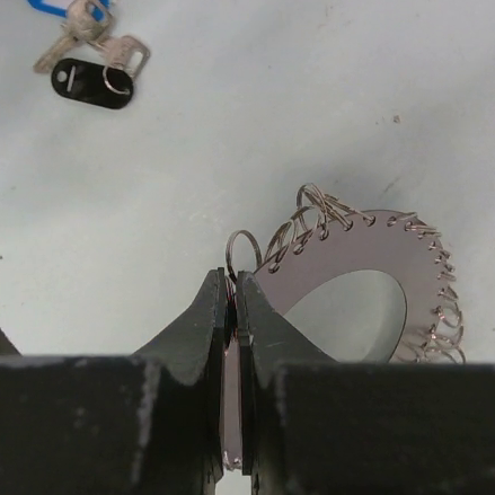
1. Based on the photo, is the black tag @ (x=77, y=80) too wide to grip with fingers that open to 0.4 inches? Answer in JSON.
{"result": true}
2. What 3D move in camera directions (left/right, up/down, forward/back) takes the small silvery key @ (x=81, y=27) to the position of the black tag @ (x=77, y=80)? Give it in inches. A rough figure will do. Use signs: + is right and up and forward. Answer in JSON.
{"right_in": 0, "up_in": -1, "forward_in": 0}
